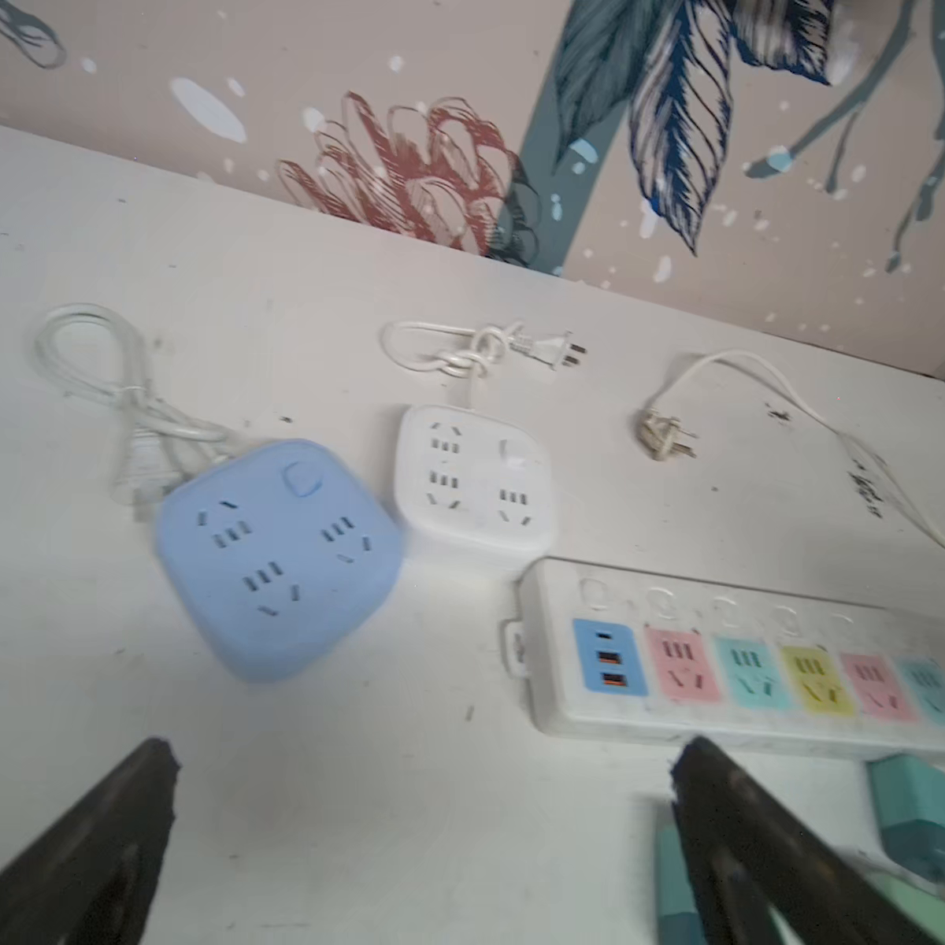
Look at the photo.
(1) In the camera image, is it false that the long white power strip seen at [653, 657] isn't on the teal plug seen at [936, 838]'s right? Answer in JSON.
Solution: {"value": "no"}
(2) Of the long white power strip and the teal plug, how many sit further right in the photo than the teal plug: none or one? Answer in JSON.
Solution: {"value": "none"}
